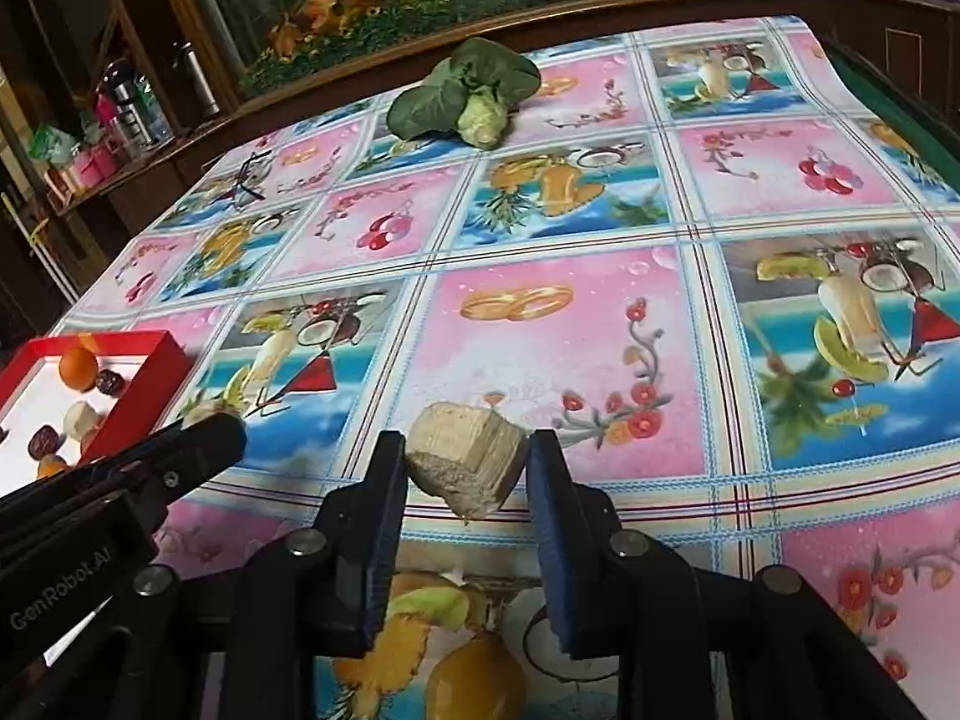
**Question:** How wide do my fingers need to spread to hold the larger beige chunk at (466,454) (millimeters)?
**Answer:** My estimate is 26 mm.

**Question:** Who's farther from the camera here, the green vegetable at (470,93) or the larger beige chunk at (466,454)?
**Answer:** The green vegetable sits farther back.

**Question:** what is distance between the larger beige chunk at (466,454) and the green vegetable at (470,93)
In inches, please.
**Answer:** My estimate is 13.4 in.

